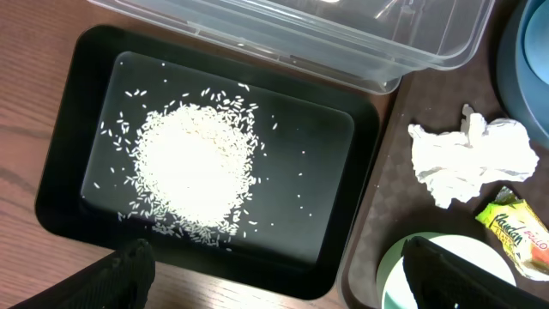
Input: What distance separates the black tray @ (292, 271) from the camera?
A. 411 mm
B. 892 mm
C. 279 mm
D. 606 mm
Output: C
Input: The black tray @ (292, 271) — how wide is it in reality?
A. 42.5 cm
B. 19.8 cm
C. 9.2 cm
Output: B
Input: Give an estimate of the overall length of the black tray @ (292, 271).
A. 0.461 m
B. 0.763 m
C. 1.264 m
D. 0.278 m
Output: D
